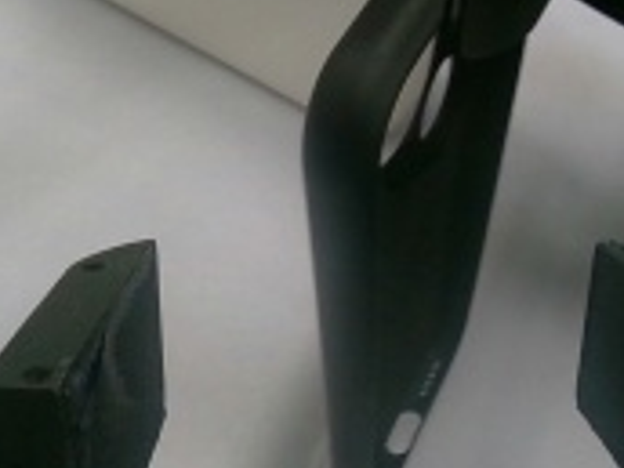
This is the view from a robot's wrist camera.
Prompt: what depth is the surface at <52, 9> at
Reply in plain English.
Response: The depth of the surface at <52, 9> is 33.8 centimetres.

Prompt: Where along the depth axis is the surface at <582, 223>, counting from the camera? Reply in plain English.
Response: From the lens, the surface at <582, 223> is about 37.8 centimetres away.

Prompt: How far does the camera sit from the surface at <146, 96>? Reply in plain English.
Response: Looking through the camera, the surface at <146, 96> is about 32.6 centimetres away.

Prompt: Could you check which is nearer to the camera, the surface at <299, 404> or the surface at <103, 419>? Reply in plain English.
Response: Between the surface at <103, 419> and the surface at <299, 404>, the nearer to the camera turns out to be the surface at <103, 419>.

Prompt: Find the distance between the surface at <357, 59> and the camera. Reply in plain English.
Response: The surface at <357, 59> sits 12.1 centimetres from the camera.

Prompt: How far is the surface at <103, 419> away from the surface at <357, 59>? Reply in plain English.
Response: As the crow flies, the surface at <103, 419> to the surface at <357, 59> is 6.7 centimetres.

